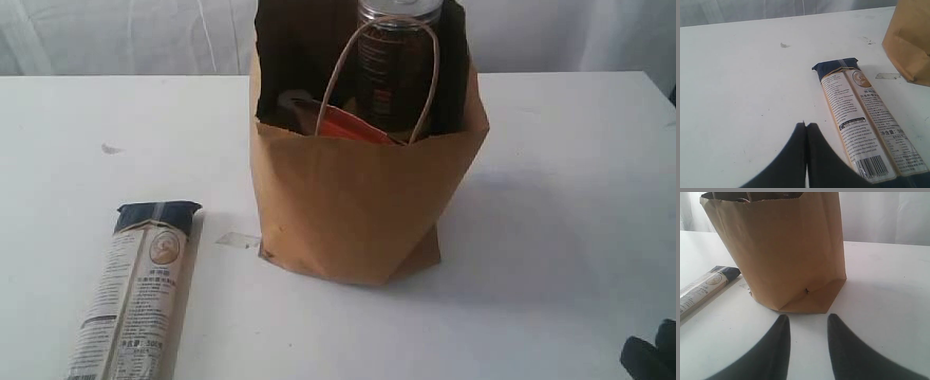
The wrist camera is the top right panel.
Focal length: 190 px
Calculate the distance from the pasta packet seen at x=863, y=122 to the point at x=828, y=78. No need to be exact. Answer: Best guess: 11 centimeters.
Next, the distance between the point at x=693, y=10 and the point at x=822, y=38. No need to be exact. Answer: Close to 48 centimeters.
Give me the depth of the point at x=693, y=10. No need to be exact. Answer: Somewhere near 69 centimeters.
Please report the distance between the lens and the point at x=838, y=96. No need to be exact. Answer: 31 centimeters.
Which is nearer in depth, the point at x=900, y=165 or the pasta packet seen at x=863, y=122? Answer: Closer: the point at x=900, y=165
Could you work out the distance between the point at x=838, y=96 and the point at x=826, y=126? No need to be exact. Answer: 5 centimeters
